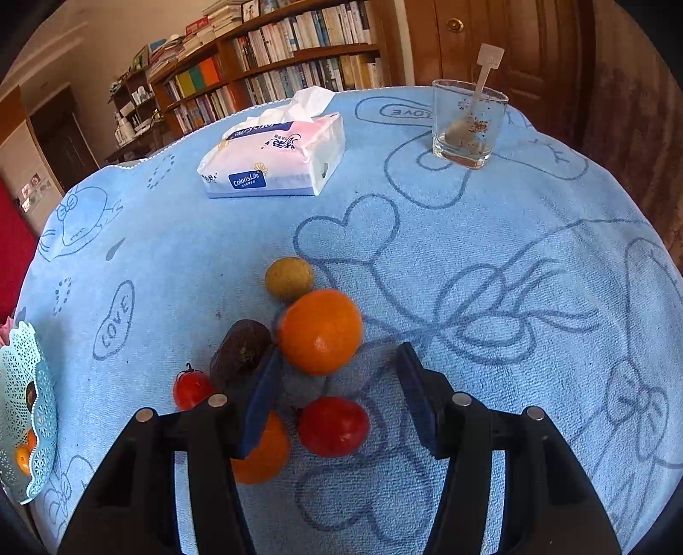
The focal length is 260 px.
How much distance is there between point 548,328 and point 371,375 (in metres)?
0.104

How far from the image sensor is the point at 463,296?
0.135 metres

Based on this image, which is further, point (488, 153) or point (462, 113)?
point (488, 153)

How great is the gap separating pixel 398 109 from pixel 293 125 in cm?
18.4

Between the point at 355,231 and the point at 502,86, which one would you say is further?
the point at 502,86

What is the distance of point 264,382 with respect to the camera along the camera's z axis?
90 millimetres

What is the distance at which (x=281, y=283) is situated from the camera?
0.141 m

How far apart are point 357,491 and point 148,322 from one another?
0.599ft

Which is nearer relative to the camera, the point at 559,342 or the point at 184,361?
the point at 559,342

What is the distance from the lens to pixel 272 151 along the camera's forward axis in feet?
0.611

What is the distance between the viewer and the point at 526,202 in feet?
0.549

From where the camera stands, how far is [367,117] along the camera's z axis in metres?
0.292

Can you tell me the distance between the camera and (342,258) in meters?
0.163

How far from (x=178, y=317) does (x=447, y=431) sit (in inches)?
6.90

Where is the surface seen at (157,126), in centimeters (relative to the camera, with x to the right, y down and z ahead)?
(-134.0, -114.2, 134.0)

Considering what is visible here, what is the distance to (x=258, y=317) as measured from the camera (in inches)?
5.90

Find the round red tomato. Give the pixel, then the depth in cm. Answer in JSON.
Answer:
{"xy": [333, 426], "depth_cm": 8.9}

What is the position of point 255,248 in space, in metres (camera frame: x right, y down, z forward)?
(-0.060, -0.024, 0.183)
